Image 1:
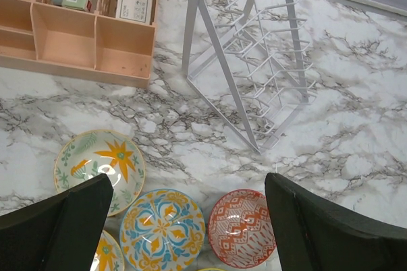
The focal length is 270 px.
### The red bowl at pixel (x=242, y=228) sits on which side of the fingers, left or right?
Right.

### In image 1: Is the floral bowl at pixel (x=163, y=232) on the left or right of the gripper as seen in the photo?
Left.

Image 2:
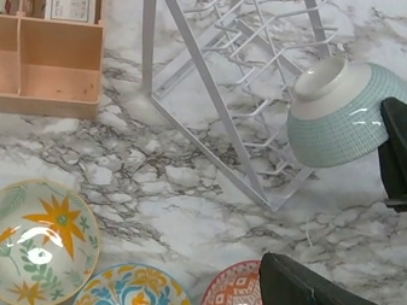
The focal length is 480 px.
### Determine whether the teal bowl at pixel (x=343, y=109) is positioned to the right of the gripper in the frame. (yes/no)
Yes.

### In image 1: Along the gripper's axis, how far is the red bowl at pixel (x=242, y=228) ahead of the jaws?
10 cm.

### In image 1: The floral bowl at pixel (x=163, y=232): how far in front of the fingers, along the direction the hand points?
8 cm.

